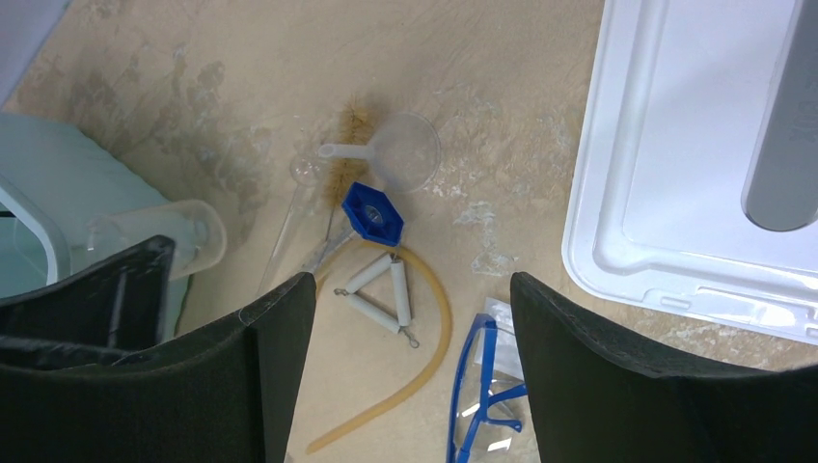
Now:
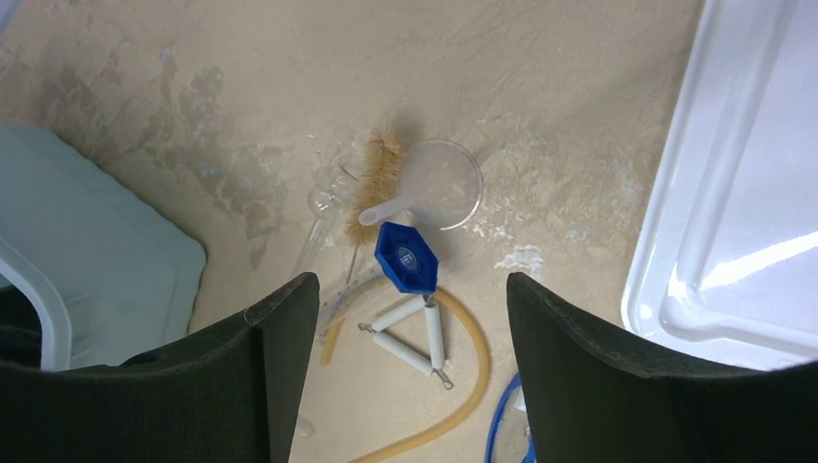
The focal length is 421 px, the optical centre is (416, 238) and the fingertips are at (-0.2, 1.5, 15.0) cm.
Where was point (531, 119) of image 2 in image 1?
[478, 87]
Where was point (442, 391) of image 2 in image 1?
[409, 350]
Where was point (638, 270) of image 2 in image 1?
[573, 215]
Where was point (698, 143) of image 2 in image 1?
[612, 94]
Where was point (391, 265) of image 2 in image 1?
[359, 220]
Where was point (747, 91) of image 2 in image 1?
[648, 44]
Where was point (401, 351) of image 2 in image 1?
[372, 312]
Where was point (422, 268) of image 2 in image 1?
[388, 227]
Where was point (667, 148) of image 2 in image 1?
[588, 104]
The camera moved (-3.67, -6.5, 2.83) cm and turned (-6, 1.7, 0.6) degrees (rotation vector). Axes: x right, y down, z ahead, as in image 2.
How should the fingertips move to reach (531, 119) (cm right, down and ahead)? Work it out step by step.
In image 1: (478, 87)
Lens distortion: small
With the camera's turn undone = (478, 87) rotated by (6, -1.7, -0.6) degrees = (466, 35)
Shift in y = 35 - 119 = -84 px
Pixels from centre = 35 - 238 = -203 px
Depth = (focal length * move down - pixels from centre * move ahead) / shift = (421 * (-6.5) - (-203) * 2.83) / (-84) = (-2736.5 - (-574.49)) / (-84) = -2162.01 / (-84) = 25.7 cm
Right of the camera = (x - centre x) * depth / focal length = (531 - 416) * 25.7 / 421 = 7.0 cm
Down from the camera = (y - centre y) * depth / focal length = (119 - 238) * 25.7 / 421 = -7.3 cm
From the fingertips = (right, down, depth) - fingertips = (7.0, -7.3, 25.7) - (-0.2, 1.5, 15.0) = (7.2, -8.8, 10.7) cm
Is that point where the fingertips would close? no
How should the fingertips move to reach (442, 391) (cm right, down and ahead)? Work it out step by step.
In image 1: (409, 350)
Lens distortion: small
With the camera's turn undone = (409, 350) rotated by (6, -1.7, -0.6) degrees = (398, 304)
Shift in y = 304 - 391 = -87 px
Pixels from centre = 304 - 238 = 66 px
Depth = (focal length * move down - pixels from centre * move ahead) / shift = (421 * (-6.5) - 66 * 2.83) / (-87) = (-2736.5 - 186.78) / (-87) = -2923.28 / (-87) = 33.6 cm
Right of the camera = (x - centre x) * depth / focal length = (442 - 416) * 33.6 / 421 = 2.1 cm
Down from the camera = (y - centre y) * depth / focal length = (391 - 238) * 33.6 / 421 = 12.2 cm
From the fingertips = (right, down, depth) - fingertips = (2.1, 12.2, 33.6) - (-0.2, 1.5, 15.0) = (2.3, 10.7, 18.6) cm
Is that point where the fingertips would close? no
